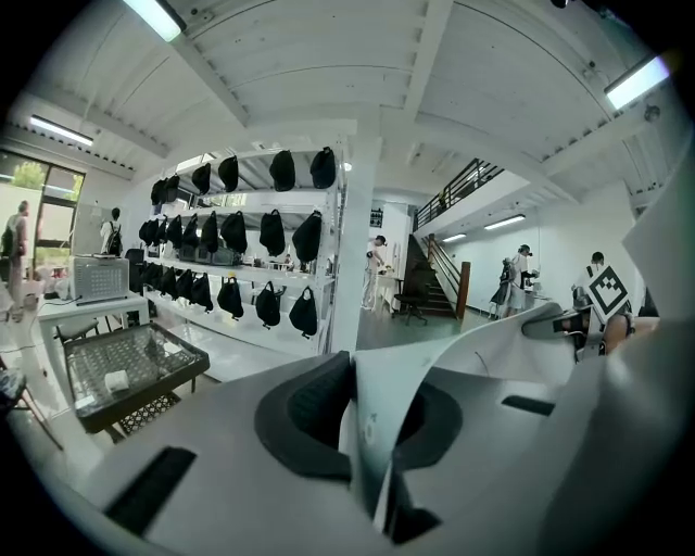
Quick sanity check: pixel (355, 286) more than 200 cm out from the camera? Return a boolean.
False
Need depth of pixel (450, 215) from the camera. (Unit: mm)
3953 mm
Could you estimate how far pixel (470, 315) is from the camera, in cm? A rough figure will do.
350 cm
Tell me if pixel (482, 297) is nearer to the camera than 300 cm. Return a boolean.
False
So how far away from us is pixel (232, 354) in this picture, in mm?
1343 mm
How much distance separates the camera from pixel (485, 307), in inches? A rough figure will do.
142 in
